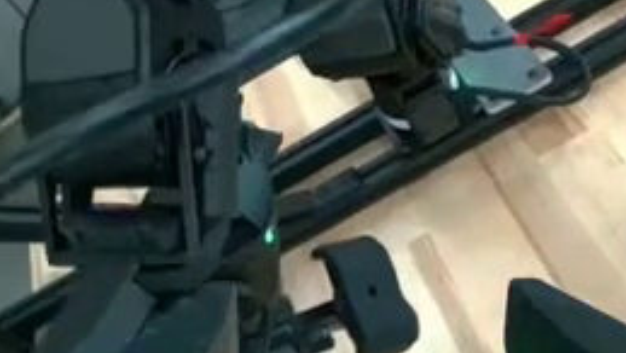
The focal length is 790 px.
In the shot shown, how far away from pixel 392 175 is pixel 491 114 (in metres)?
0.080

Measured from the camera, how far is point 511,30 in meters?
0.567

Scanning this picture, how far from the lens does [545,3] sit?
578mm

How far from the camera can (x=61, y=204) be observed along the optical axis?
0.280 meters

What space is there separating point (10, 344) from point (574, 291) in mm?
402

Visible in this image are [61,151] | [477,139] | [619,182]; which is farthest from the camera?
[477,139]

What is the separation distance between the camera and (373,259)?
41.5 centimetres

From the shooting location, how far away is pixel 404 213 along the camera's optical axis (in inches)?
21.67

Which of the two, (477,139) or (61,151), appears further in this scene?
(477,139)

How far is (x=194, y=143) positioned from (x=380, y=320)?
0.156 metres

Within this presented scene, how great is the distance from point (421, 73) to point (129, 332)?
296mm

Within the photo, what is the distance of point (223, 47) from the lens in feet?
0.974

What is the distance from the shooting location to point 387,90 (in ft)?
1.720

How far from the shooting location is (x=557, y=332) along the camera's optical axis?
9.5 cm

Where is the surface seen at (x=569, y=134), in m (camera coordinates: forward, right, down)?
(0.530, 0.172, -0.028)

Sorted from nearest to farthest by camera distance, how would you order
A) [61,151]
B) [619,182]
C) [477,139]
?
1. [61,151]
2. [619,182]
3. [477,139]

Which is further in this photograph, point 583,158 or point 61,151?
point 583,158

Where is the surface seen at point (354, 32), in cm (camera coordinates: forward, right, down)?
(46.2, 2.4, -8.4)

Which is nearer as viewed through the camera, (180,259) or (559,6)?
(180,259)

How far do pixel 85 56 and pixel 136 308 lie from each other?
0.294ft

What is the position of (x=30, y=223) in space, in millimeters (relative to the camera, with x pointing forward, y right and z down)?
(489, -175, 29)

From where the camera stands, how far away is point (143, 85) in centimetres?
26.4

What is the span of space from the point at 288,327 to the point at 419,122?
0.735 ft
